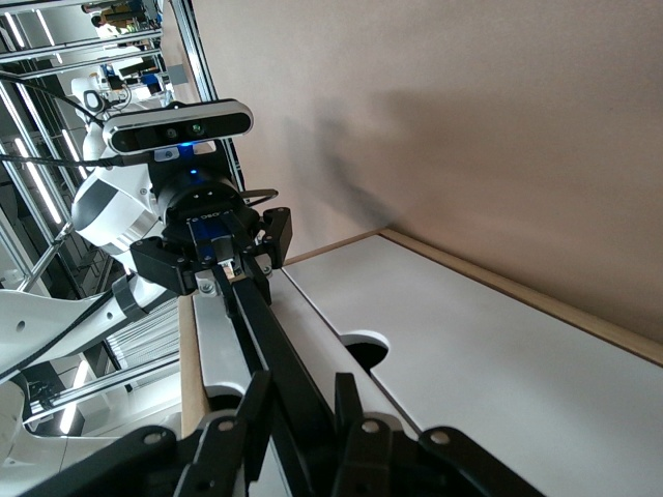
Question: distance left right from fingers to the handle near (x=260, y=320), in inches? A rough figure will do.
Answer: 1 in left

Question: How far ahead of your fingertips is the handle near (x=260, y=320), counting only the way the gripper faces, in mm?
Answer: 39 mm

